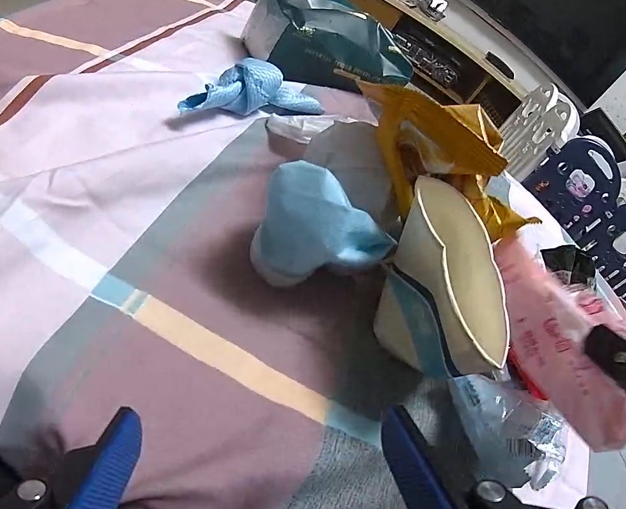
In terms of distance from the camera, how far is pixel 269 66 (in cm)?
28.2

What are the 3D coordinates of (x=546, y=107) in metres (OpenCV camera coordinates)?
(1.135, -0.736, 1.563)

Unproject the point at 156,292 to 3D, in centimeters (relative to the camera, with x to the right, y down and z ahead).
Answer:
(-7.2, 1.6, 17.1)

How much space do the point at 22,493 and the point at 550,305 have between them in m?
0.230

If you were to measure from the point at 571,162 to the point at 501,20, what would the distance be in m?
1.322

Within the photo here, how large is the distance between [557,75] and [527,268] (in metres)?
2.731

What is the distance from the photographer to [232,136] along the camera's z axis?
0.805 ft

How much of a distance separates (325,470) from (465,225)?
13.2cm

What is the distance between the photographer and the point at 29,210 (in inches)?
5.73

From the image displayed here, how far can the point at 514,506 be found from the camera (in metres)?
0.062

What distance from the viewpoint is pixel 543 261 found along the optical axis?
0.312 meters

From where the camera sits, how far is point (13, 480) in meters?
0.103

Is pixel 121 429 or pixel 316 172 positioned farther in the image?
pixel 316 172

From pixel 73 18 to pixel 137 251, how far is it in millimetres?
303

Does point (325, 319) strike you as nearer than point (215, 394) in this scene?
No

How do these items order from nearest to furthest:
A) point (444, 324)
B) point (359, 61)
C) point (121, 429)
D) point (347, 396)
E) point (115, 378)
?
point (121, 429) → point (115, 378) → point (444, 324) → point (347, 396) → point (359, 61)

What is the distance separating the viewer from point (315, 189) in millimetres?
167

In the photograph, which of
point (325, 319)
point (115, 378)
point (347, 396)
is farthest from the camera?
point (325, 319)

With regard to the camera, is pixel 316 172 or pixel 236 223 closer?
pixel 316 172

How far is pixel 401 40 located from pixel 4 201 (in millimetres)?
2305

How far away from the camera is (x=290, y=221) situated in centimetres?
17.3

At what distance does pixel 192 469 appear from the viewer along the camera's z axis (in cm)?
13.2

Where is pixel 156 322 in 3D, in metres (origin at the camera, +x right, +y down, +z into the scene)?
(-0.069, 0.029, 0.162)
